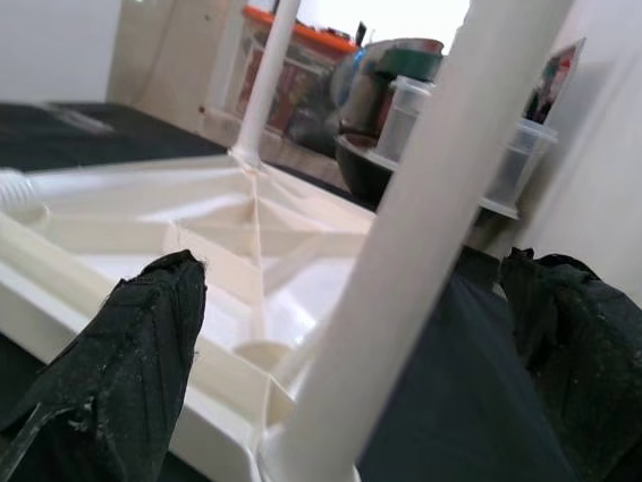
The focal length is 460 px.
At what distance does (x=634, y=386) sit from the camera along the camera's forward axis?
6.6cm

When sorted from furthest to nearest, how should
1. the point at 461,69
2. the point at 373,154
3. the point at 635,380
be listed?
1. the point at 373,154
2. the point at 461,69
3. the point at 635,380

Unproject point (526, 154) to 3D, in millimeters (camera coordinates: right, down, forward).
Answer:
(347, -146, 767)

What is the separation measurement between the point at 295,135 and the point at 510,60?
1.08 m

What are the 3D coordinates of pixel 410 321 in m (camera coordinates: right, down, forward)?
(0.037, 0.034, 0.193)

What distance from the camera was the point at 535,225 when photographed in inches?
26.32

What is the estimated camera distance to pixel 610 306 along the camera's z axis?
0.249ft

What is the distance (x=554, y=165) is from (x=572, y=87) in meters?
0.15

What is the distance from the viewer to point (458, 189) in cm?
17.6

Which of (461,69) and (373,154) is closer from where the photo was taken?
(461,69)

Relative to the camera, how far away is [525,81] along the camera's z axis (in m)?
0.17

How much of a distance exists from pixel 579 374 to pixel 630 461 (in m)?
0.01

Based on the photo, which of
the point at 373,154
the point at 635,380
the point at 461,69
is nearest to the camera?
the point at 635,380

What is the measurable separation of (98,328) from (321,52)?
3.851 feet

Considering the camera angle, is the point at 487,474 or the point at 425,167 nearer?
the point at 425,167

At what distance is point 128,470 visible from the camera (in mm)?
67

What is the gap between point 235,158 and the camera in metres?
0.76

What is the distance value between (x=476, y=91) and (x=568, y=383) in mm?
119

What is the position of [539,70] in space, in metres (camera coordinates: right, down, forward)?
(0.082, -0.064, 0.169)

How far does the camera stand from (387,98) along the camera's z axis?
908 mm

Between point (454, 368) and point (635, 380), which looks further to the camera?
point (454, 368)

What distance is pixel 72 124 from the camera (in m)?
0.73

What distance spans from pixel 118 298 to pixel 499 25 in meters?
0.15
